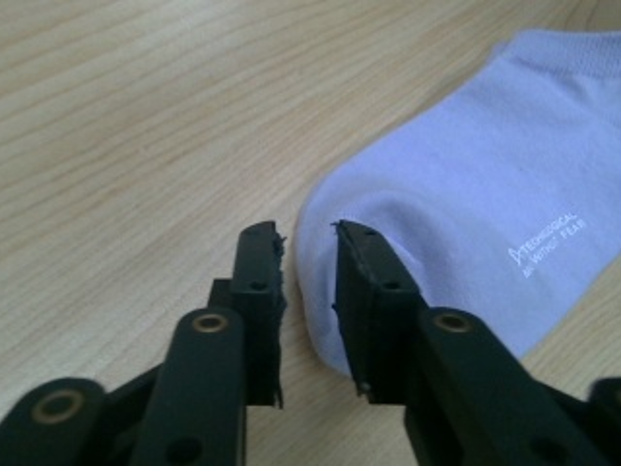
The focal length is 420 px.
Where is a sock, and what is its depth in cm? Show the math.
Pixel: (517, 185)
Edge pixels: (427, 113), (571, 306)
Size in pixels = √((571 − 427)² + (306 − 113)²) = 241 px
True size ≈ 8.5 cm
Depth = focal length × true size ÷ size in pixels = 420 × 8.5 ÷ 241 = 14.8 cm
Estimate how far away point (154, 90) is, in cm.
15.5
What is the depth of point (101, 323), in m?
0.120
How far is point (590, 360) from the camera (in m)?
0.136
